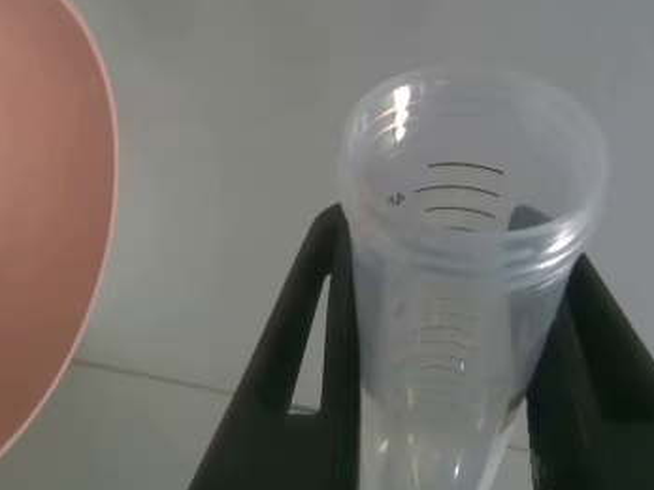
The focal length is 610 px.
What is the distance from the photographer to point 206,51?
27.5cm

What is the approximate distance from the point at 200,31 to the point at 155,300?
15.4 cm

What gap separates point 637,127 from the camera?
26.0 centimetres

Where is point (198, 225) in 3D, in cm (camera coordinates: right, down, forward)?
(-6.5, -1.0, 32.3)

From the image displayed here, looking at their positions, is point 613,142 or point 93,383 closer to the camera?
point 613,142

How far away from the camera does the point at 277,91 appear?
0.916 ft

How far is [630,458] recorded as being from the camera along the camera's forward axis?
6.9 cm

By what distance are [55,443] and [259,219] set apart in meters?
0.24

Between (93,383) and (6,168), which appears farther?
(93,383)

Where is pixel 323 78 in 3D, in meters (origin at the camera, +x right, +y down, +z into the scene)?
(-0.001, -0.074, 0.273)

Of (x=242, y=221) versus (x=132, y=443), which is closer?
(x=242, y=221)

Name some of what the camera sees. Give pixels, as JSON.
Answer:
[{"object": "red tube", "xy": [462, 264]}]

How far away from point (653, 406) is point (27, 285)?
22.1cm

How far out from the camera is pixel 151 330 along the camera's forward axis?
365 millimetres

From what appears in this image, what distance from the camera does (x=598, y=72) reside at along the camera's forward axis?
25.2 cm

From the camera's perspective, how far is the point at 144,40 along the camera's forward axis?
27.6cm

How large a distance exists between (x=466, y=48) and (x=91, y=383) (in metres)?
0.30

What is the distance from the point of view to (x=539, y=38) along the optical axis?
0.25m
